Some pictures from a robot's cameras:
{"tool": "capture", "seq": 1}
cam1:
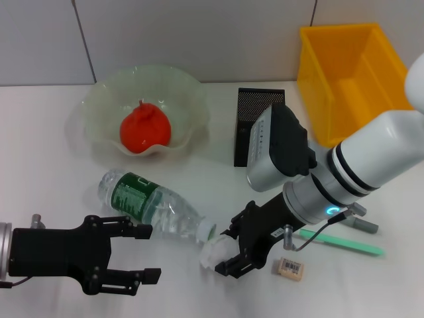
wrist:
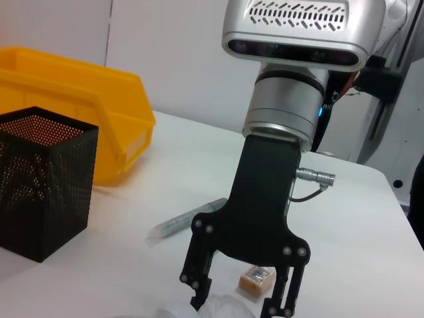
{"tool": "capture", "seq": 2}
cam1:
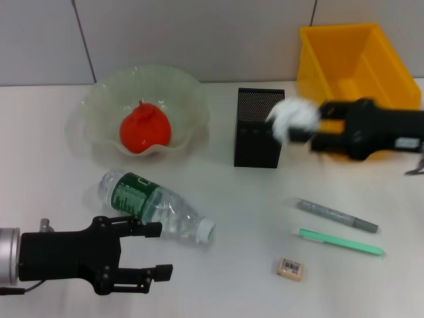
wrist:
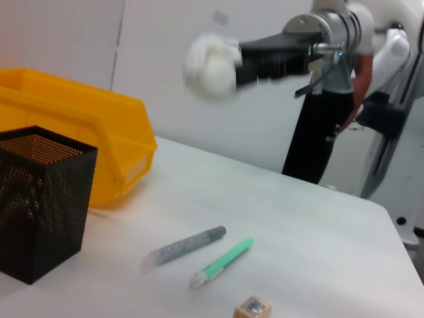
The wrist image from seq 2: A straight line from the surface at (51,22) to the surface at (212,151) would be 396 mm long.
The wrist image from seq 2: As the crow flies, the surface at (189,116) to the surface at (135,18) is 222 mm.
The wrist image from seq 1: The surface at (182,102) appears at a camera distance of 865 mm.
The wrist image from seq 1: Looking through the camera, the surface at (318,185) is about 649 mm away.
